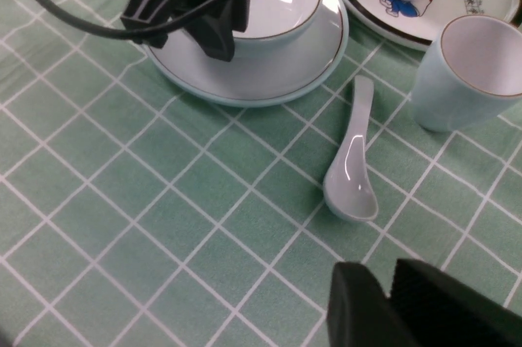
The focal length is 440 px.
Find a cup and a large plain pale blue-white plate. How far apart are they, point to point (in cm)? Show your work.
Cup: at (467, 88), depth: about 30.1 cm
Large plain pale blue-white plate: at (267, 79), depth: about 36.9 cm
Offset in the image plane: about 12.9 cm
Depth offset = 36.9 - 30.1 = 6.8 cm
Distance = sqrt(offset in the image plane^2 + depth offset^2) = sqrt(12.9^2 + 6.8^2) = 14.6 cm
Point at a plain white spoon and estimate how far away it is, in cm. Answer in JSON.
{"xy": [349, 196], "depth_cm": 34.0}
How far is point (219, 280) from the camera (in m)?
0.312
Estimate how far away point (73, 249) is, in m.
0.314
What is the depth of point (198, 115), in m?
0.363
